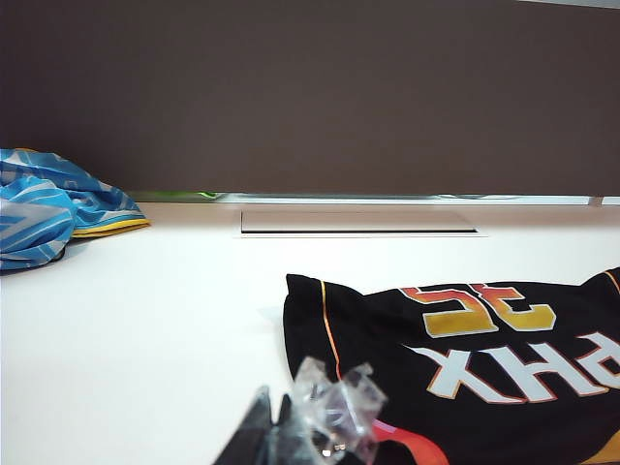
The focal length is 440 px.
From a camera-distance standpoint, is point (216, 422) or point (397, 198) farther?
point (397, 198)

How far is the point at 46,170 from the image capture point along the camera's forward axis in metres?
0.608

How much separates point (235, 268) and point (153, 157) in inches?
10.98

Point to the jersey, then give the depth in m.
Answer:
(464, 358), 0.397 m

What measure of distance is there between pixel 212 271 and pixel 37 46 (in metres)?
0.409

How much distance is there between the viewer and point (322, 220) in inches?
27.93

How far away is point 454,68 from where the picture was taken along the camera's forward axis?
0.699m

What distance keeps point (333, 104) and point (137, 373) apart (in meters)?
0.495

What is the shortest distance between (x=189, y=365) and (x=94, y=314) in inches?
5.21

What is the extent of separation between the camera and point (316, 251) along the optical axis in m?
0.602

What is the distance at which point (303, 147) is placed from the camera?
724 mm

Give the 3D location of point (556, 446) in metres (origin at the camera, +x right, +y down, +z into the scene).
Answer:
(0.166, 0.148, 0.307)

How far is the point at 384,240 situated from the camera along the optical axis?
0.648 meters

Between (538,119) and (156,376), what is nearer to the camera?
(156,376)

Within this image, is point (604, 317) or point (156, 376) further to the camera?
point (604, 317)

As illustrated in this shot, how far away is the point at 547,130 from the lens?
770 millimetres

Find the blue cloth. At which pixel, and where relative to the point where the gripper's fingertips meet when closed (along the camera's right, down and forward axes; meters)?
[49,207], offset (-0.311, -0.069, 0.434)

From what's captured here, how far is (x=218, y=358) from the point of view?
1.267 feet

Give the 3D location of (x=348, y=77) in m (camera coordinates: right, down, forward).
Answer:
(0.047, -0.242, 0.683)
